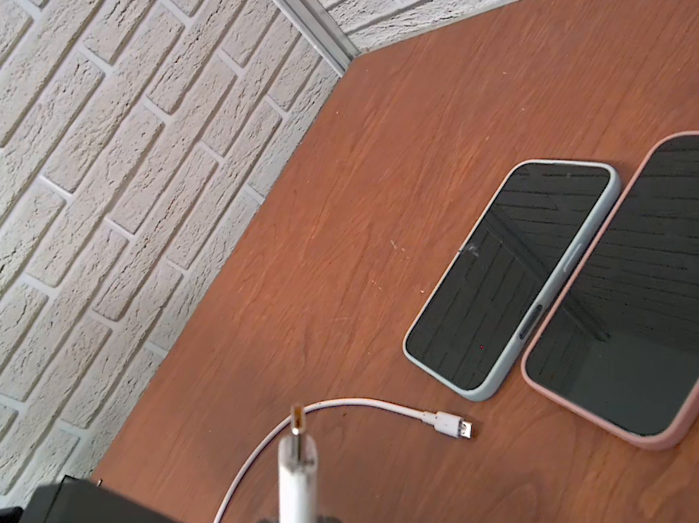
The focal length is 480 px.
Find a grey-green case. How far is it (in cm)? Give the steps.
Pixel: (512, 273)
Edges: (440, 381), (579, 161)
Size in pixels = sqrt((579 - 440)^2 + (381 - 161)^2) = 260 px
True size: about 15.5 cm
Depth = focal length * true size / size in pixels = 480 * 15.5 / 260 = 28.6 cm
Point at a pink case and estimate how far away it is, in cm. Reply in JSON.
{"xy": [682, 280], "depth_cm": 21.9}
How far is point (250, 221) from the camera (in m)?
0.75
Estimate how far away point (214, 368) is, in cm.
53.4
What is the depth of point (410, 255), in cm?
38.5
